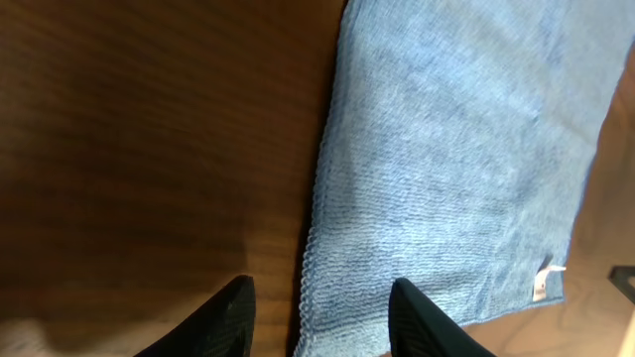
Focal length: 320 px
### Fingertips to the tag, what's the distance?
27.4 centimetres

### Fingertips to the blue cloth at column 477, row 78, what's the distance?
13.1 centimetres

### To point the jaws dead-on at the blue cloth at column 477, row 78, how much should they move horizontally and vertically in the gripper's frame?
right 7.9 centimetres and up 4.7 centimetres

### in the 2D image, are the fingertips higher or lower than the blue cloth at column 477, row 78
lower

